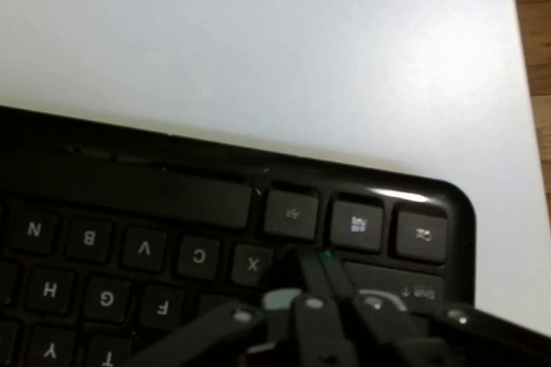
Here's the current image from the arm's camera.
The depth of the keyboard at [90, 184] is 7.1 inches.
In reality, the Ctrl key at [421, 234] is 0.7 inches wide.
The Ctrl key at [421, 234] lies at a distance from the keyboard at [90, 184] of about 4.6 inches.
